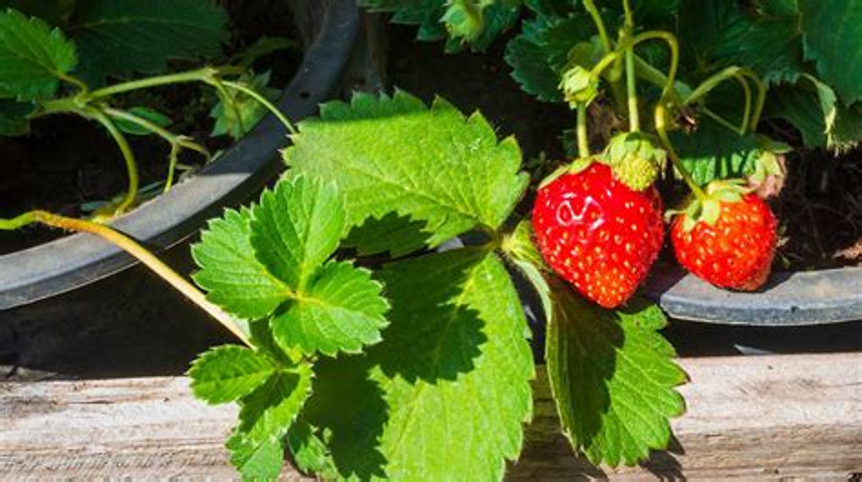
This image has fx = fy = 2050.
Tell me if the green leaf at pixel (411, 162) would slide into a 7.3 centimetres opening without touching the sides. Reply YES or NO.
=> YES
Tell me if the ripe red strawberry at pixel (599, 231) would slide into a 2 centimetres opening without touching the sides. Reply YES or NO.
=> NO
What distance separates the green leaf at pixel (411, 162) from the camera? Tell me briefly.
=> From the viewpoint of this photo, the green leaf at pixel (411, 162) is 50.2 centimetres away.
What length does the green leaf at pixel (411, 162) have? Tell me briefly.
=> The estimate for the length of the green leaf at pixel (411, 162) is 5.7 centimetres.
